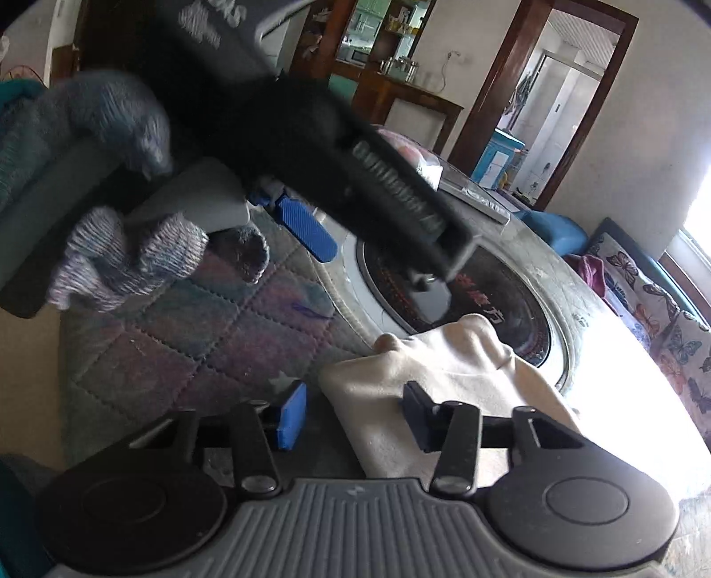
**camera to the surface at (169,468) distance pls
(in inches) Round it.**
2 inches

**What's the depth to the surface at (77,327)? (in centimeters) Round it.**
14 centimeters

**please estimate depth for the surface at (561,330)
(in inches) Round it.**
13 inches

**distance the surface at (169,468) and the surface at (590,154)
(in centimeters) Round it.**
221 centimeters

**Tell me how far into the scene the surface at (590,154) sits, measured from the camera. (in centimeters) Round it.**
143 centimeters

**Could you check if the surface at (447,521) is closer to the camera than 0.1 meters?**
Yes

